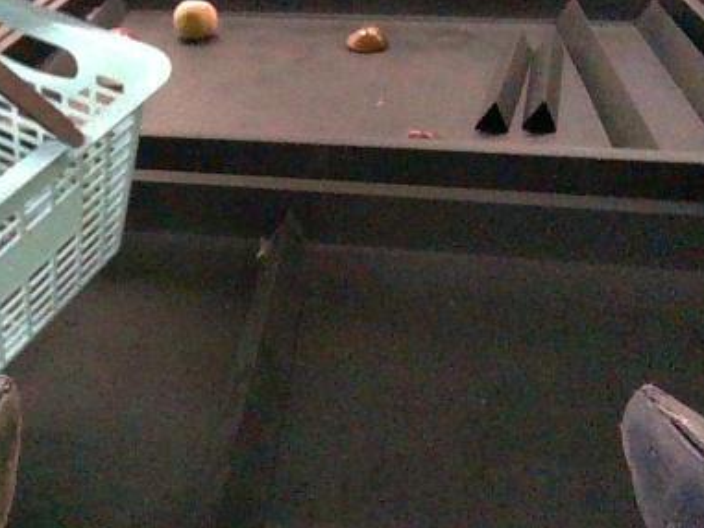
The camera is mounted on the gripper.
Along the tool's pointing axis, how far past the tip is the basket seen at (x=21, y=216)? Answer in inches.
around 11.7 inches

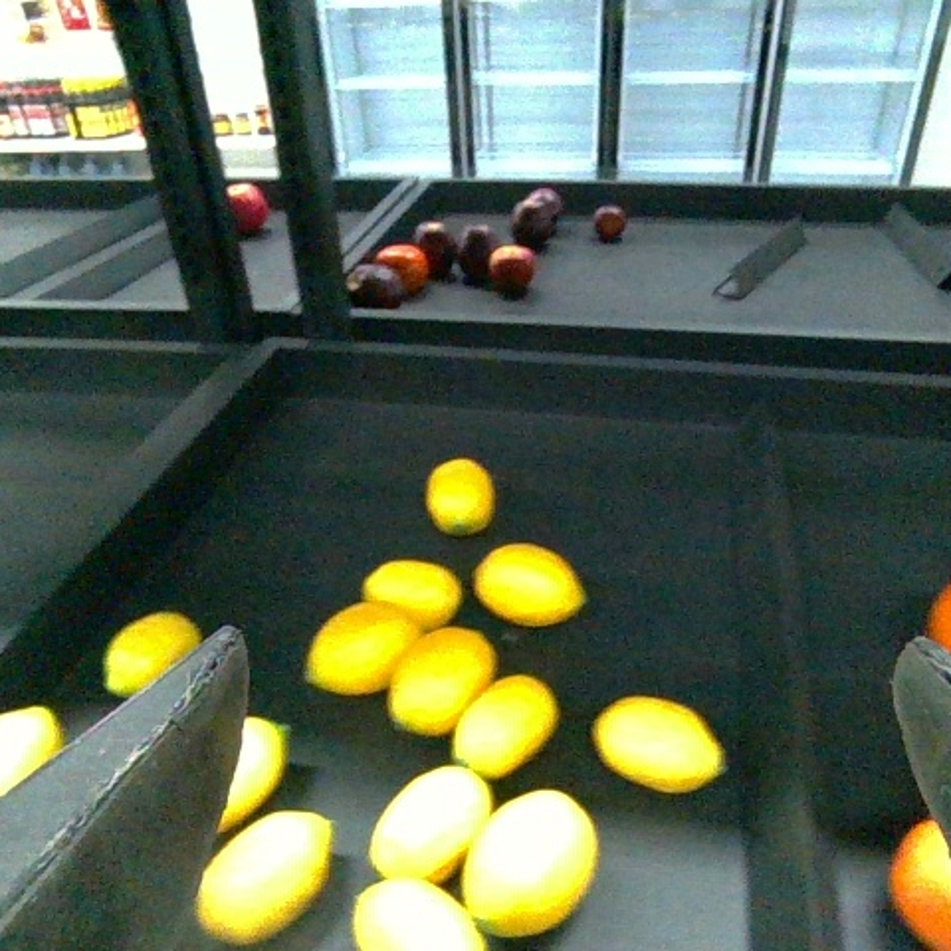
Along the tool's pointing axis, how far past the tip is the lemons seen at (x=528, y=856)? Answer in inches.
around 7.6 inches

